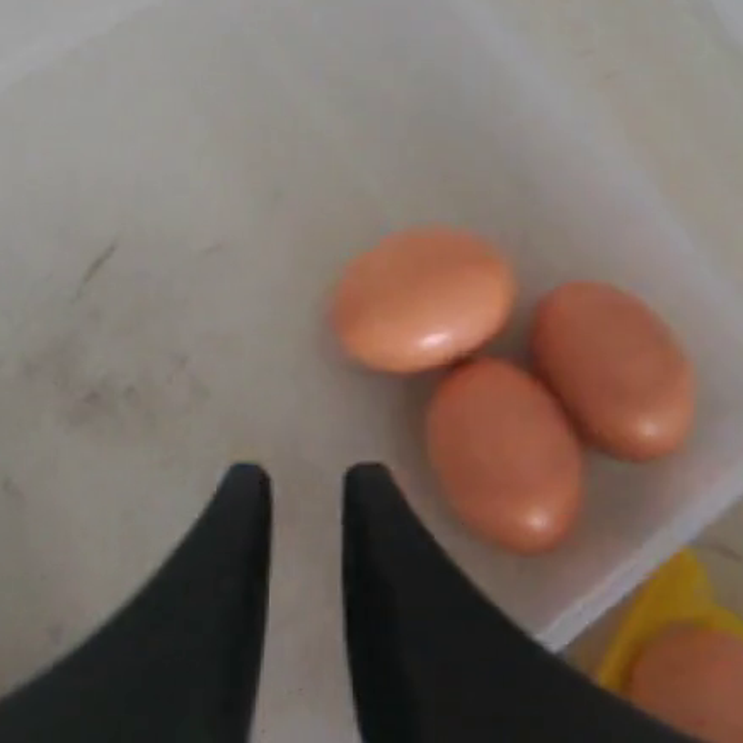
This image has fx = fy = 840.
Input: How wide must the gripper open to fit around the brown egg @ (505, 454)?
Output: It measures about 4 cm.
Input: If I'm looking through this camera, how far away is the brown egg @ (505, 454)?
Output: Maybe 24 cm.
